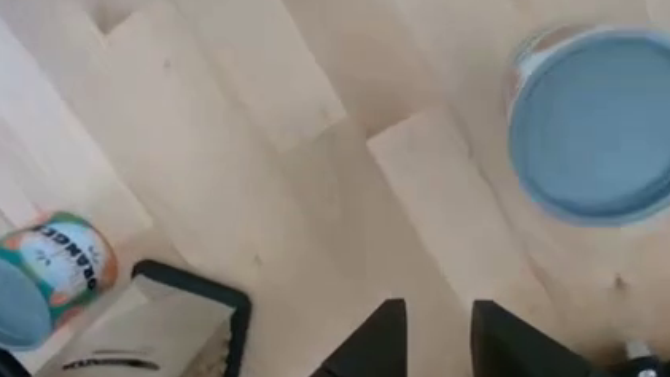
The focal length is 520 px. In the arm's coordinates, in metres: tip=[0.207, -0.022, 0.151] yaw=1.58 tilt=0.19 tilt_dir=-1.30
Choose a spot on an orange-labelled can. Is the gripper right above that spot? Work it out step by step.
Orange-labelled can: pixel (27, 288)
Where the gripper would land: (475, 145)
Offset right in the image ~ -0.226 m
Offset up in the image ~ -0.074 m
Image right, in the arm's axes = (cos(yaw), sin(yaw)) = (cos(1.58), sin(1.58)) = (-0.009, 1.000)
Image up, in the arm's axes = (-sin(yaw), cos(yaw)) = (-1.000, -0.009)
Move = offset right * image right + offset up * image up = -0.226 * (-0.009, 1.000) + (-0.074) * (-1.000, -0.009) = (0.076, -0.225) m
Goal = tip + move = (0.207, -0.022) + (0.076, -0.225) = (0.283, -0.247) m
Length of the move = sqrt(0.076**2 + (-0.225)**2) = 0.237 m
Lined up (within 0.02 m)? 0.237 >= 0.02, so no
